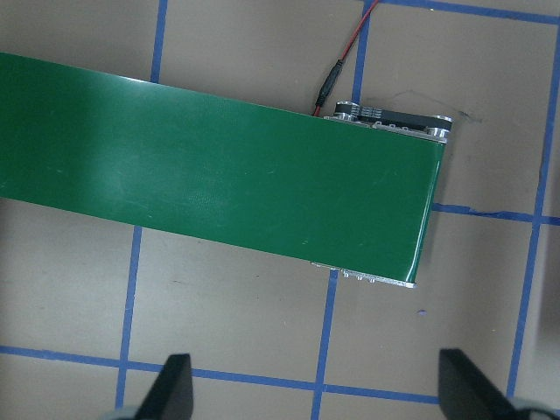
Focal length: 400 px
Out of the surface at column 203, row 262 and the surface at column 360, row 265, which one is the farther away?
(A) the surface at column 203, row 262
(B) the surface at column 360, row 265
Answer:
(A) the surface at column 203, row 262
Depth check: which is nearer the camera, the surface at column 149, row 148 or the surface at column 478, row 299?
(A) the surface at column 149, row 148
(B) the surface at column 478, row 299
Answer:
(A) the surface at column 149, row 148
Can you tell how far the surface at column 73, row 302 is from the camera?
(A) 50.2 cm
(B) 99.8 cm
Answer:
(A) 50.2 cm
